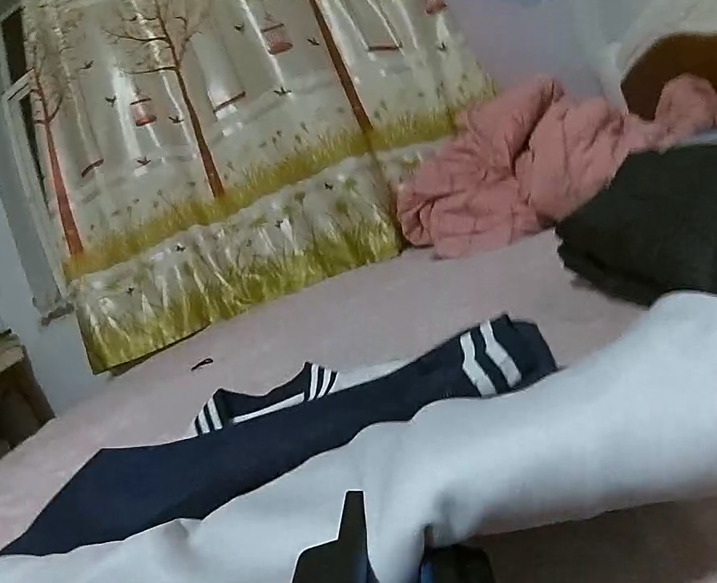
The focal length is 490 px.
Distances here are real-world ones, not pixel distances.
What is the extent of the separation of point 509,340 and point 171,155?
142.5 cm

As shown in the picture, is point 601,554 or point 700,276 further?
point 700,276

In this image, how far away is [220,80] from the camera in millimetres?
1419

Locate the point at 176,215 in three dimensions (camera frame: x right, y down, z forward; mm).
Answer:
(-577, -258, 1489)

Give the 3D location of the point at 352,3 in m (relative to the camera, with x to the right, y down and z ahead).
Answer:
(-0.033, -0.931, 1.385)

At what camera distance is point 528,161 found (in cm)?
102.9

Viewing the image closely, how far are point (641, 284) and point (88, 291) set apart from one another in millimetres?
1542

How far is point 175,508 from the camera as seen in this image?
32.2cm

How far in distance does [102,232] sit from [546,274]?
1347 mm

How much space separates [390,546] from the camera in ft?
0.287

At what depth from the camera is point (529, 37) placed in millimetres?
1390

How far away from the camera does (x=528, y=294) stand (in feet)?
1.953

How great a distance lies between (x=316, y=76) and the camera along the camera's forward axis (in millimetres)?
1375

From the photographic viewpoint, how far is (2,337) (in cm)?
155.2

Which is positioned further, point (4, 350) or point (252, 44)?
point (4, 350)

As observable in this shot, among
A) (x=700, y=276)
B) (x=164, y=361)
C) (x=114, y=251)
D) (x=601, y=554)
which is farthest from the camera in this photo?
(x=114, y=251)

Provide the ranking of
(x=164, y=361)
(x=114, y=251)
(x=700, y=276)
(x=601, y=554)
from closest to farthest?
(x=601, y=554) < (x=700, y=276) < (x=164, y=361) < (x=114, y=251)

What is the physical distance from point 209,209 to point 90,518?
4.116 feet

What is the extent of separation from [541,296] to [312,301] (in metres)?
0.709

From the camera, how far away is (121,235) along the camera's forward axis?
1.447m

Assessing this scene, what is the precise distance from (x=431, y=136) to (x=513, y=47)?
1.393 feet

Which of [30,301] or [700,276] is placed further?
[30,301]

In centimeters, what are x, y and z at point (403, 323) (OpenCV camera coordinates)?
(6.3, 4.4, 68.8)
